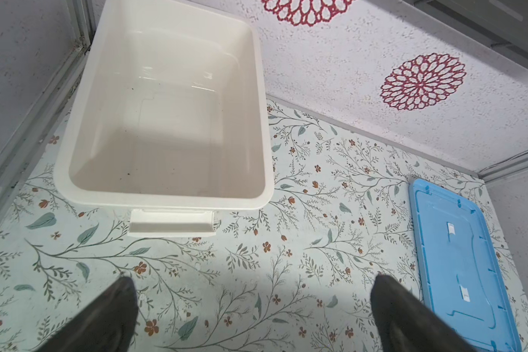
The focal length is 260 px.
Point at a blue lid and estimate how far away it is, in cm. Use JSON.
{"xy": [464, 291], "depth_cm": 57.7}
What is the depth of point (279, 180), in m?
0.541
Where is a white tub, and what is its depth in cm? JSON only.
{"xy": [163, 151], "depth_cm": 48.1}
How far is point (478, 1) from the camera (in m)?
0.366
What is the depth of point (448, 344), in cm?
6.1
